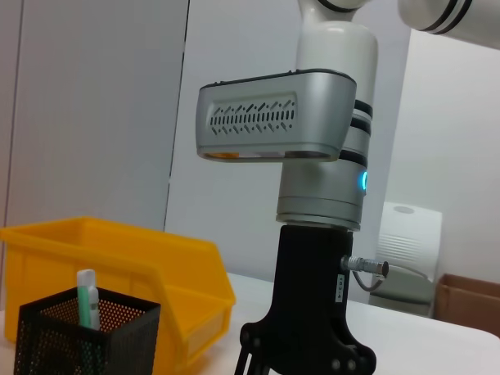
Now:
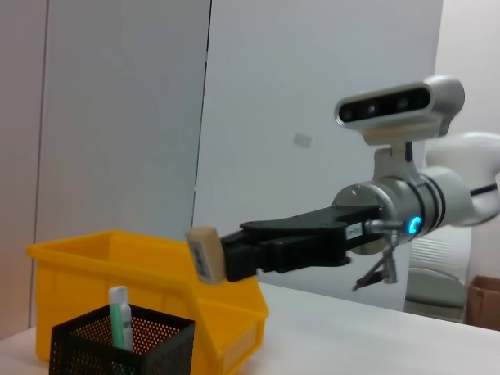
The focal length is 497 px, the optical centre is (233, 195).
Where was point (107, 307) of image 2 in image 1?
[75, 289]
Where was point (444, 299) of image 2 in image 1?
[412, 295]
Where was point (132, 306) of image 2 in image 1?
[99, 289]
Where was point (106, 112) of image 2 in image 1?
[82, 100]
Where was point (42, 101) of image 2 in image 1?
[17, 87]
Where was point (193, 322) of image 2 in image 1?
[159, 305]
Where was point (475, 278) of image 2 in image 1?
[442, 276]
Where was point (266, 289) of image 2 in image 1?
[234, 279]
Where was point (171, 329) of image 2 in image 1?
[137, 311]
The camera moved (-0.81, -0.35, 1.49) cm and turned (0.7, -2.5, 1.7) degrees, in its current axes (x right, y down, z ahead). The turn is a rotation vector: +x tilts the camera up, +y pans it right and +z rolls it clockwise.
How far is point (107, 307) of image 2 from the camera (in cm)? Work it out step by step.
Same point in image 1: (75, 289)
Lens distortion: small
Without the rotation = (75, 289) rotated by (-0.7, 2.5, -1.7) degrees = (101, 298)
Parallax in y = 298 - 307 = -9 px, too small to triangulate
Depth by eye ≈ 37.4 cm
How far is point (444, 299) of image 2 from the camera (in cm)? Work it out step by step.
Same point in image 1: (412, 295)
Lens distortion: small
Without the rotation = (412, 295) rotated by (-0.7, 2.5, -1.7) degrees = (440, 297)
Parallax in x = 440 - 444 = -4 px, too small to triangulate
Depth by eye ≈ 233.9 cm
